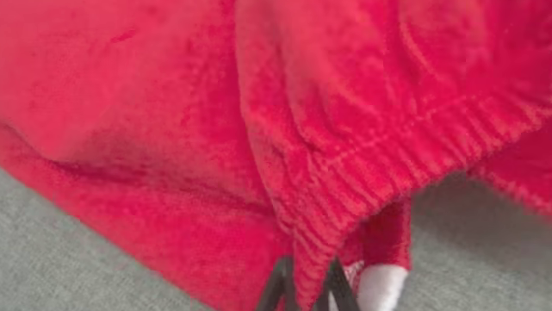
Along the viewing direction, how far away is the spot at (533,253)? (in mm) 108
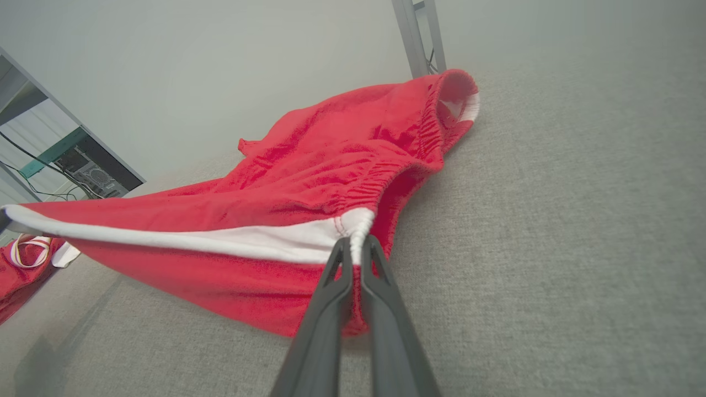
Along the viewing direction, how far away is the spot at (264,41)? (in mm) 581
